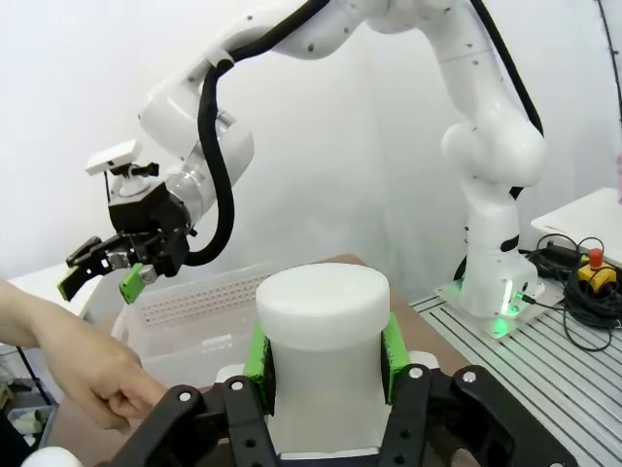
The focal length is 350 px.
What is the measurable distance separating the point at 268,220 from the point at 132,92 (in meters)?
0.73

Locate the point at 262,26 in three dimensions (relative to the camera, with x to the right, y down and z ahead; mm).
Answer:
(-66, -293, 428)

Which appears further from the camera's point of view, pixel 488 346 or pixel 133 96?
pixel 133 96

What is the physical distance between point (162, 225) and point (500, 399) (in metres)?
0.39

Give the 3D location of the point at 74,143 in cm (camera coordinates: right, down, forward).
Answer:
(-83.5, -33.4, 102.7)

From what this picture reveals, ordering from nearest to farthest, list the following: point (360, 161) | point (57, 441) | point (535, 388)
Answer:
point (57, 441), point (535, 388), point (360, 161)

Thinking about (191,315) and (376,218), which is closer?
(191,315)

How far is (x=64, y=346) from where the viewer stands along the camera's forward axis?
232 millimetres

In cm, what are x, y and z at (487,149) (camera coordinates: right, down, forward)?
(34.1, -17.0, 60.9)

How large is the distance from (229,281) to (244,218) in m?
0.83

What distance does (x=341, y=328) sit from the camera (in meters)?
0.11

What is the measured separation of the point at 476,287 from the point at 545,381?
271 mm

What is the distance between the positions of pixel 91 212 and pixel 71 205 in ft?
0.29

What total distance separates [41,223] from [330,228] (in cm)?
120.5

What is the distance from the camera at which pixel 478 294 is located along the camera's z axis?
71.6 cm

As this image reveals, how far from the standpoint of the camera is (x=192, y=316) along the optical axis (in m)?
0.60

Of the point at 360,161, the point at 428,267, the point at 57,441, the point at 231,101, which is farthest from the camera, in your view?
the point at 428,267

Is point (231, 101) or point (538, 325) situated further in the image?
point (231, 101)

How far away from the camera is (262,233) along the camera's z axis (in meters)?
1.45

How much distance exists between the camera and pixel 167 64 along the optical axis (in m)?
1.04

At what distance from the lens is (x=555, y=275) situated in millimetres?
765

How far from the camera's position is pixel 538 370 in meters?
0.53

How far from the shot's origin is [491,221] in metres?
0.67
